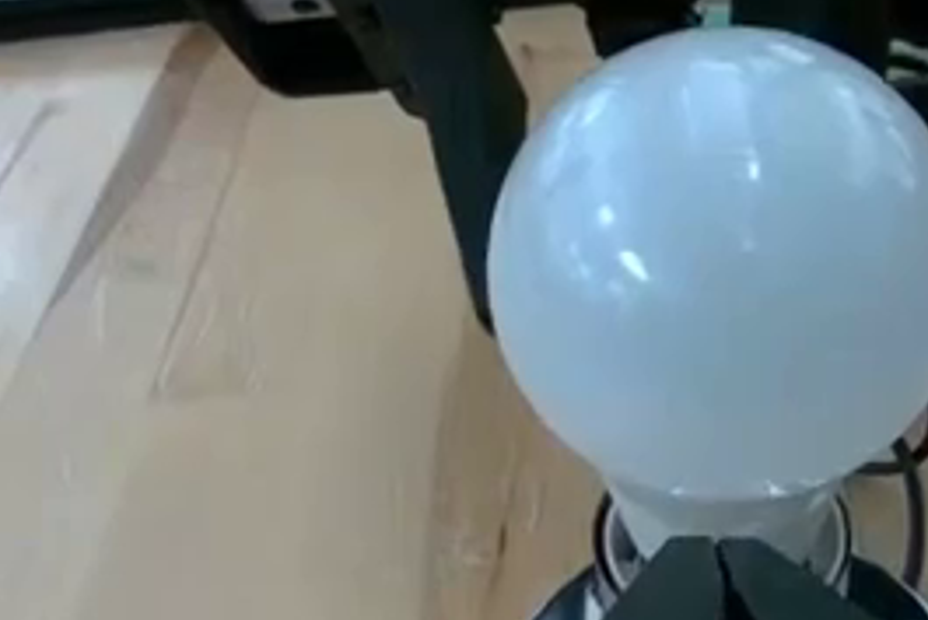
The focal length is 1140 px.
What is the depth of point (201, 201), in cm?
40.1
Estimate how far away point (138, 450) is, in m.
0.311
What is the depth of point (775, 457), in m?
0.128
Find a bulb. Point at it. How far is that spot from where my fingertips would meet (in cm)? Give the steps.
Where the fingertips would meet: pixel (718, 587), depth ≈ 11.0 cm
Bulb: pixel (730, 232), depth ≈ 12.4 cm
Forward = object depth - fingertip depth = 12.4 - 11.0 = 1.4 cm
Right of the fingertips ≈ 0.3 cm
Down from the fingertips ≈ -3.6 cm
Distance = √(forward² + right² + down²) = √(1.4² + 0.3² + (-3.6)²) = 3.9 cm
